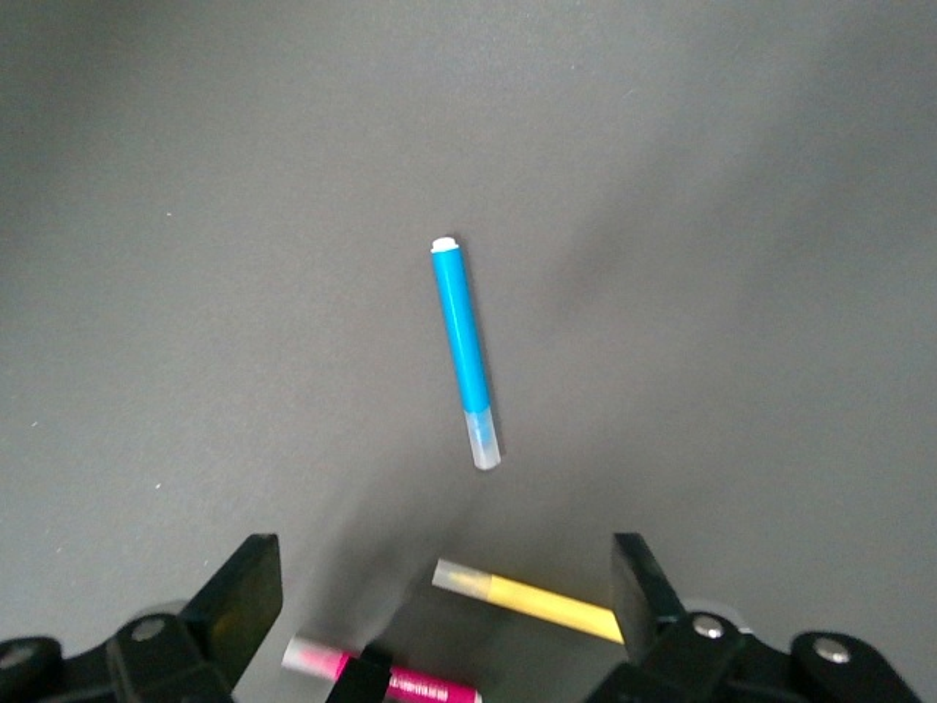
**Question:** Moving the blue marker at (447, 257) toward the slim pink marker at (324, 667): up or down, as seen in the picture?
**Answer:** down

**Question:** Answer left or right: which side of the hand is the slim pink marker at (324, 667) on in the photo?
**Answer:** left

